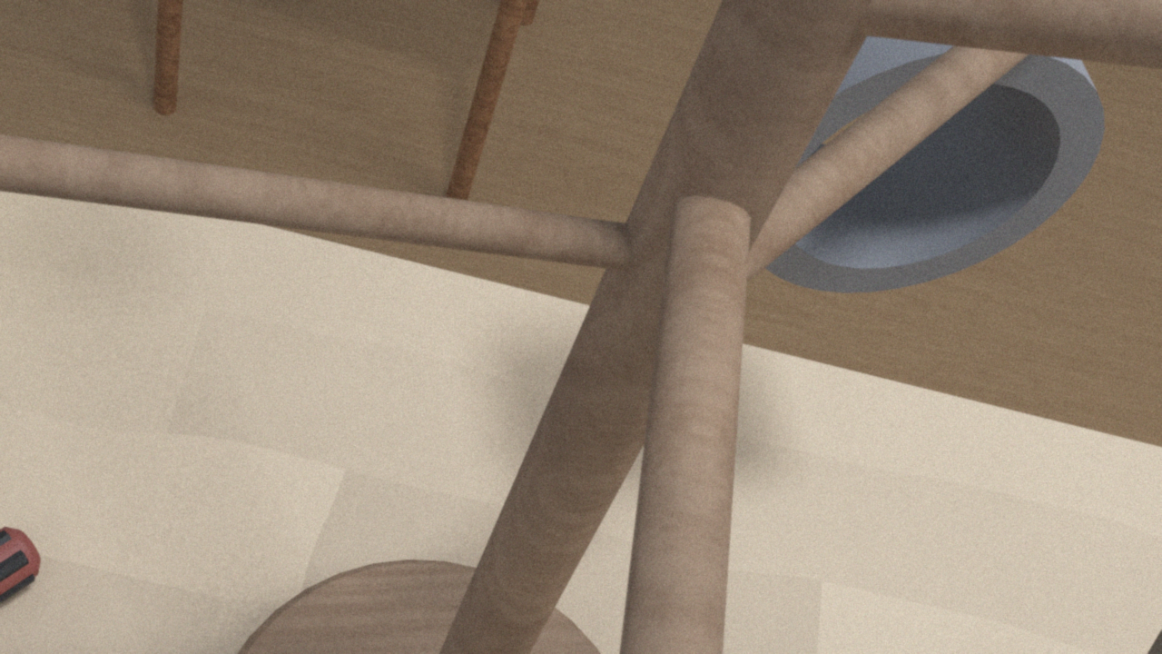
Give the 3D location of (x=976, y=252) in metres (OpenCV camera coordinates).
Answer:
(0.115, -0.022, 0.437)

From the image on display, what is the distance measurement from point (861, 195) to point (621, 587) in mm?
180

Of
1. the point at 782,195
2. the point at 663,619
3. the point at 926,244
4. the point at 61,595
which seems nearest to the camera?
the point at 663,619

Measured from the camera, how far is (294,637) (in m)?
0.490

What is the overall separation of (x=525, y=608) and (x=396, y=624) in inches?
5.74

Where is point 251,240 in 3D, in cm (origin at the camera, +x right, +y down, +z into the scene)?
(-13.1, -3.5, 59.8)

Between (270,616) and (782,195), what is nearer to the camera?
(782,195)

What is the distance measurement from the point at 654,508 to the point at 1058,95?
0.226 m

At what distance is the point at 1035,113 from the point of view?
416 mm

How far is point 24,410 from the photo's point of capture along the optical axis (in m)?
0.529

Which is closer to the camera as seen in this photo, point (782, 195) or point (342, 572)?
point (782, 195)

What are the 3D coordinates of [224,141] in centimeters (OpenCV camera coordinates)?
(-44.3, -23.1, 186.6)

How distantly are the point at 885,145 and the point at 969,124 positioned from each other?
136 millimetres

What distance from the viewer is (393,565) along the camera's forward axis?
514 millimetres

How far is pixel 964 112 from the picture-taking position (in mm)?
449

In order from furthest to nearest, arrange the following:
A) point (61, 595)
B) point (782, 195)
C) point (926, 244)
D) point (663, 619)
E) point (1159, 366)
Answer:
point (1159, 366), point (61, 595), point (926, 244), point (782, 195), point (663, 619)

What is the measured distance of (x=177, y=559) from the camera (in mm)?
511

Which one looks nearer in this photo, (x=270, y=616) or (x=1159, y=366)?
(x=270, y=616)

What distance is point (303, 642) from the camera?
1.608 feet

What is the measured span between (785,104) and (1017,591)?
41.3 cm

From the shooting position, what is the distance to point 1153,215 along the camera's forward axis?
2.237 m

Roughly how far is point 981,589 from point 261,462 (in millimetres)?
282

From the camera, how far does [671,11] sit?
7.318 ft
